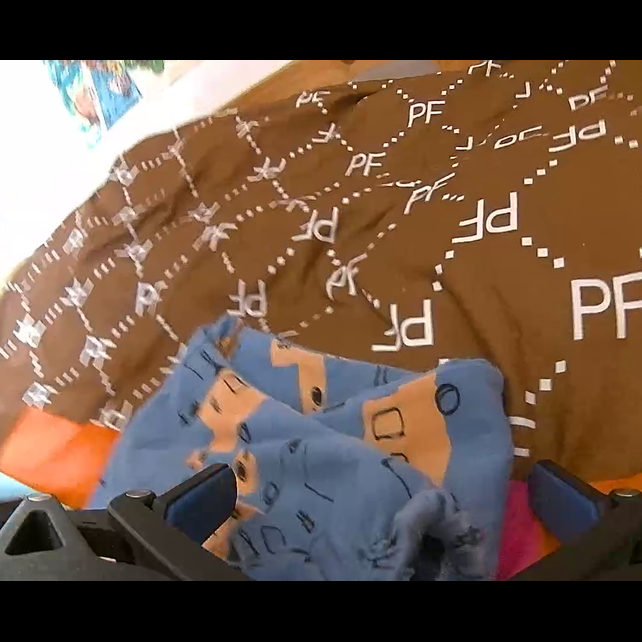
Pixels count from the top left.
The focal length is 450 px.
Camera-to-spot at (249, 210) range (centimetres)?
38.7 centimetres
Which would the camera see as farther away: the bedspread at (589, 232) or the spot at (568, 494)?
the bedspread at (589, 232)
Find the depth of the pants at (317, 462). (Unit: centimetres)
15.0 centimetres
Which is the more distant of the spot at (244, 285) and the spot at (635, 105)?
the spot at (244, 285)
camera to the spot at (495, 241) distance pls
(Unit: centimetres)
18.8 centimetres
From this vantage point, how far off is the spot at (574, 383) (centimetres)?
14.6 centimetres
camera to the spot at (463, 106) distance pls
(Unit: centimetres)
34.8 centimetres
